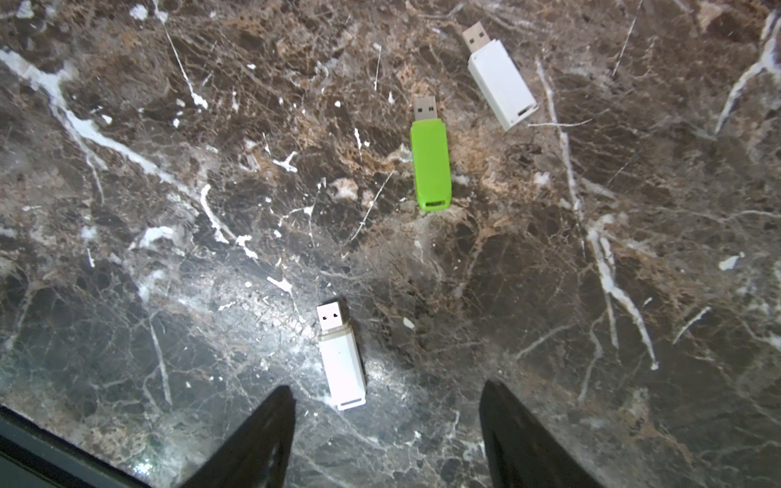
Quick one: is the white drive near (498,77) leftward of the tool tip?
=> No.
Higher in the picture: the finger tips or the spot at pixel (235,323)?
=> The spot at pixel (235,323).
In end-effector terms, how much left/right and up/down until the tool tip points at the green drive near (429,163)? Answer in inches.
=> Right: 0.8 inches and up: 2.3 inches.
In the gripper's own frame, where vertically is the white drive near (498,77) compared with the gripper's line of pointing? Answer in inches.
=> Up: 3.8 inches.
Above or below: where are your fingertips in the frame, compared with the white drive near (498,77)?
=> Below.
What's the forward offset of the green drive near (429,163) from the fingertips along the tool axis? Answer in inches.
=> 3.2 inches.
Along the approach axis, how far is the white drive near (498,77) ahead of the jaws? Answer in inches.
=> 4.0 inches.
